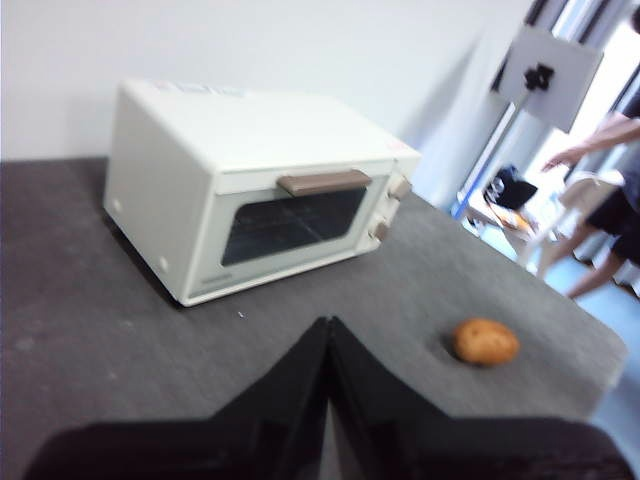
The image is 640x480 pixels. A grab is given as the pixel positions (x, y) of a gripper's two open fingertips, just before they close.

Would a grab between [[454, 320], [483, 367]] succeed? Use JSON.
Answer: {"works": true}

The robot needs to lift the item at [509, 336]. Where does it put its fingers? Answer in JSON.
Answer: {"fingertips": [[453, 326], [513, 362]]}

